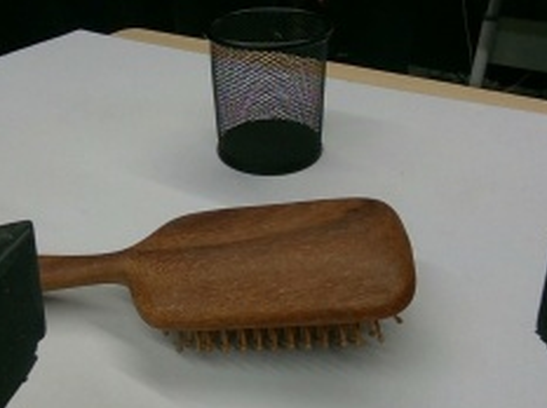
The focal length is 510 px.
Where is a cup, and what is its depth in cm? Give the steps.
Pixel: (273, 137)
Edges: (271, 8), (271, 174)
Size in pixels = 174 − 8 = 166 px
Actual size ≈ 12.6 cm
Distance = focal length × actual size / size in pixels = 510 × 12.6 / 166 = 38.7 cm
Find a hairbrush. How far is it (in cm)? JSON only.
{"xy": [271, 275], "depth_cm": 22.1}
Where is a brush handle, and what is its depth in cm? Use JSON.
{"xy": [69, 270], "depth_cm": 25.4}
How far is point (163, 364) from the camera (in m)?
0.238
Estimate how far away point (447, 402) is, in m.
0.218
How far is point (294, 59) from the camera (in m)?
0.326
